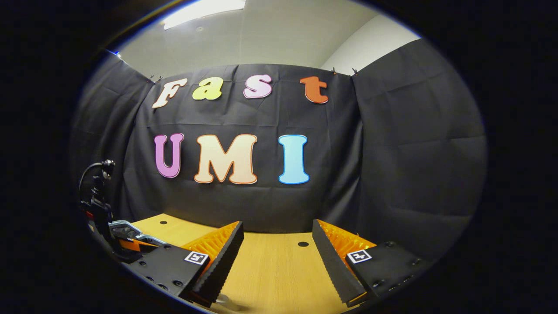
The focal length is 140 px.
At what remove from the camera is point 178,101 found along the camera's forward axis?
0.751 metres

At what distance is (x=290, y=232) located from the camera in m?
0.721

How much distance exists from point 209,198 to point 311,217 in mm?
612

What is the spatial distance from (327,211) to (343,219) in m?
0.150

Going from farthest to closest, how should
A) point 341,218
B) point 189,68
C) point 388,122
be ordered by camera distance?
point 189,68 > point 341,218 > point 388,122

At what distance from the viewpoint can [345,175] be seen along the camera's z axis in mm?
809

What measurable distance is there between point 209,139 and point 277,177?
0.467m

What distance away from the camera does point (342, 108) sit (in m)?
0.871

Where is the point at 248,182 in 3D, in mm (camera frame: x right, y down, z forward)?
(-164, 155, 738)

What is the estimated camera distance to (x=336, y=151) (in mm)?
807

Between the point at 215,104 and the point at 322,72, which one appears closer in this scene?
the point at 215,104

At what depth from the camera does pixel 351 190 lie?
815mm

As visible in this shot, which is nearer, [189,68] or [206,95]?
[206,95]

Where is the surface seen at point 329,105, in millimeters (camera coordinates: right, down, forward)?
(347, -408, 864)

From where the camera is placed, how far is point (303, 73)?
2.918 ft

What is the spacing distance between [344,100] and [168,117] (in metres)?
1.284

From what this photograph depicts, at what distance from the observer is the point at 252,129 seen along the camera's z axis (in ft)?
2.606

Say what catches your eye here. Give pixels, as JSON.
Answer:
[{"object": "suitcase", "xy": [126, 227]}, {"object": "table", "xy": [279, 270]}]
